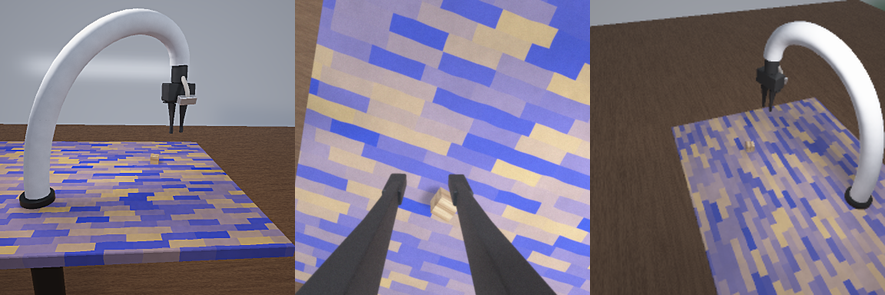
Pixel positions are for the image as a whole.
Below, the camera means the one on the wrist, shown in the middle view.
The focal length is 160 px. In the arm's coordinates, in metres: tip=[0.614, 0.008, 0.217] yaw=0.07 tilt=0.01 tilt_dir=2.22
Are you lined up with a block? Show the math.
Block: at (443, 205)
Spot straight below the gripper: (428, 138)
Gap right in the image ≈ 0.023 m
Gap up in the image ≈ -0.096 m
Image right, in the arm's axes = (cos(yaw), sin(yaw)) = (cos(0.07), sin(0.07)) = (0.998, 0.070)
Image up, in the arm's axes = (-sin(yaw), cos(yaw)) = (-0.070, 0.998)
Move = gap right · image right + gap up · image up = 0.023 · (0.998, 0.070) + (-0.096) · (-0.070, 0.998) = (0.030, -0.094) m
Goal = tip + move = (0.614, 0.008) + (0.030, -0.094) = (0.644, -0.086) m
Distance to move = √(0.030² + (-0.094)²) = 0.099 m
Lined up (within 0.02 m)? 0.099 ≥ 0.02, so no
